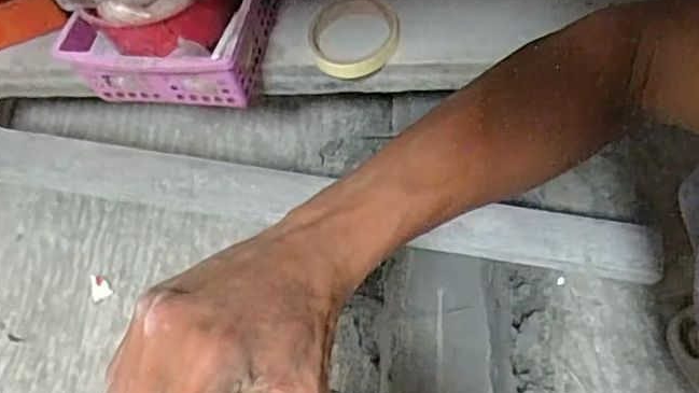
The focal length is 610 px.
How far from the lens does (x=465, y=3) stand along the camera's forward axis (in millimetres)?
590

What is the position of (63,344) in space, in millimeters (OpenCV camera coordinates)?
(-301, 155, 699)

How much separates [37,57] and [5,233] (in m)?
0.25

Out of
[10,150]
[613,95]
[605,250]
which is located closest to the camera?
[613,95]

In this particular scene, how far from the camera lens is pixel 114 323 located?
27.71 inches

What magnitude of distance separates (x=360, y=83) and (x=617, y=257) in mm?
299

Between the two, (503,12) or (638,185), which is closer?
(503,12)

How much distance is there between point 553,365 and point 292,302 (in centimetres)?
42.2

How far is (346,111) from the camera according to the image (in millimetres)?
791

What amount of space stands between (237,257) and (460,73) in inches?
14.31

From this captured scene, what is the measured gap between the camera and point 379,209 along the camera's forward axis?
299mm

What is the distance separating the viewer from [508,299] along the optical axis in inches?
24.04

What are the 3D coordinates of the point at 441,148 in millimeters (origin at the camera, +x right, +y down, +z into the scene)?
(48, -25, 313)

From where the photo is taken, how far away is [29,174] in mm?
632

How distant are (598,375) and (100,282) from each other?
542mm

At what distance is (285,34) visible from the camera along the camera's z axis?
1.963 ft

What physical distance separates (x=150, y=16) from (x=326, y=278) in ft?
1.10

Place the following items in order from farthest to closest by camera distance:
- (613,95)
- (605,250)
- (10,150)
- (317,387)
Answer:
(10,150), (605,250), (613,95), (317,387)

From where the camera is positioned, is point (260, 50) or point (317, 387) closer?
point (317, 387)

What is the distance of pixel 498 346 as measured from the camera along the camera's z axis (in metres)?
0.57

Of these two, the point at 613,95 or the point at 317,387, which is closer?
the point at 317,387

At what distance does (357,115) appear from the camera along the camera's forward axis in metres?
0.79

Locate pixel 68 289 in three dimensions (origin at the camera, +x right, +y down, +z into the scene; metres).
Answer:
(-0.311, 0.102, 0.733)
